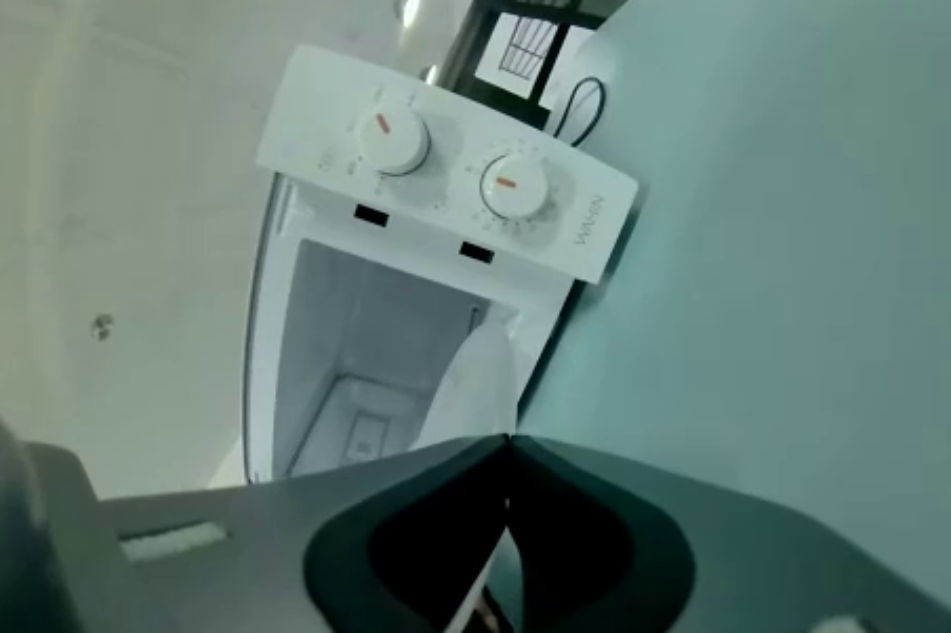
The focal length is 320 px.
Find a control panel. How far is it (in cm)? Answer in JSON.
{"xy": [455, 162], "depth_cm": 19.6}
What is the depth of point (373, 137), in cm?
16.6
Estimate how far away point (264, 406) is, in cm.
24.5
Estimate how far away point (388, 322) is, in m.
0.53
